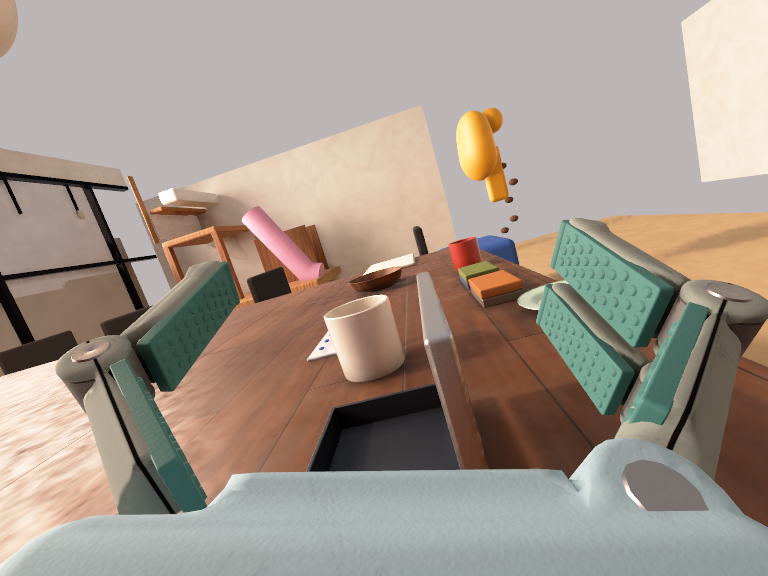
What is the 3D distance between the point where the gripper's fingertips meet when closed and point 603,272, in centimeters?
7.0

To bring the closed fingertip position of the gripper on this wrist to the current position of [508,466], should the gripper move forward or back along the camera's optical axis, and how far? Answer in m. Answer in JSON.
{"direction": "forward", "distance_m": 0.125}

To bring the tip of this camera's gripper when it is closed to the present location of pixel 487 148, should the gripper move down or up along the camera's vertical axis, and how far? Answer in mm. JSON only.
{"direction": "up", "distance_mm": 1207}

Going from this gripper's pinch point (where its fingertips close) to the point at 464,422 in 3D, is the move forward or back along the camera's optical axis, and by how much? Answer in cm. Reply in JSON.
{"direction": "forward", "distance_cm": 1.9}

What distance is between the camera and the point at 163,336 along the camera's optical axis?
91mm

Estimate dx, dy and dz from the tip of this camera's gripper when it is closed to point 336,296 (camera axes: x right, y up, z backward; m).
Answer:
(-0.187, -0.037, -1.180)

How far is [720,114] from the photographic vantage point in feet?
21.075

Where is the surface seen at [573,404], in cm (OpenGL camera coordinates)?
(17.0, -10.5, -30.2)

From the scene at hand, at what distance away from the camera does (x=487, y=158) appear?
2.950m

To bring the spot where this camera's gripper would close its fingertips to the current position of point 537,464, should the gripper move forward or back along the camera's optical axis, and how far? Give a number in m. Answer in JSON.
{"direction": "forward", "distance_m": 0.119}

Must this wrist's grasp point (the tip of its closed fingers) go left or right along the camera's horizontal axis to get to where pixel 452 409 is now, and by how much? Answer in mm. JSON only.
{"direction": "right", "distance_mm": 28}

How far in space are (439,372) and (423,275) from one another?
163mm

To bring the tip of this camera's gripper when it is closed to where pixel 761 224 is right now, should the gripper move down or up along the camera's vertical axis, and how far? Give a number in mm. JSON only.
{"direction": "up", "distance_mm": 616}

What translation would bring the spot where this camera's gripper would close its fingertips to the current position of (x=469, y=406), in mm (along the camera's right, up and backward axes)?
(35, -56, -18)

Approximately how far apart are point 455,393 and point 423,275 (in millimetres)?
165

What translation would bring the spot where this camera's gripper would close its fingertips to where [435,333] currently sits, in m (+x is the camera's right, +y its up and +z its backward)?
(0.020, -0.024, -0.017)

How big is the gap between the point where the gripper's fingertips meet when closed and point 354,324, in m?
0.329

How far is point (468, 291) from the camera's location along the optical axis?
2.607 feet

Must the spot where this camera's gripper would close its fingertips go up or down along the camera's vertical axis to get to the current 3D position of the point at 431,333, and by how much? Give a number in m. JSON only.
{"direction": "down", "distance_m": 0.024}

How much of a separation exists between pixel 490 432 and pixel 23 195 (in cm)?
662.0
